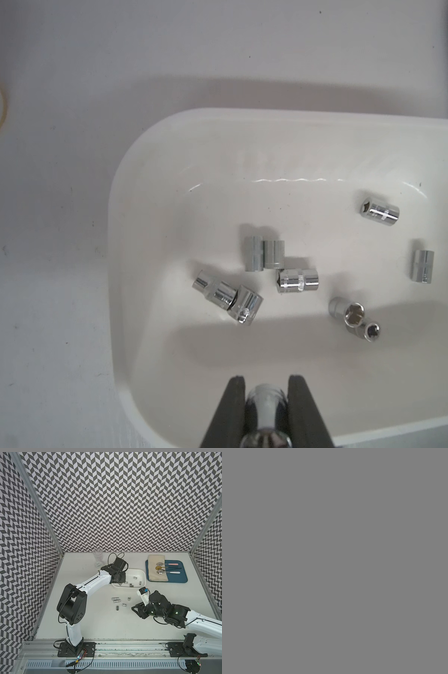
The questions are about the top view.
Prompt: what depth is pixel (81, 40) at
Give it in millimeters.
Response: 203

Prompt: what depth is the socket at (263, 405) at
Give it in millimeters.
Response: 70

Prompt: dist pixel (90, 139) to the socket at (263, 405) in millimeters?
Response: 196

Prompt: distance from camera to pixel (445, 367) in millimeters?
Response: 160

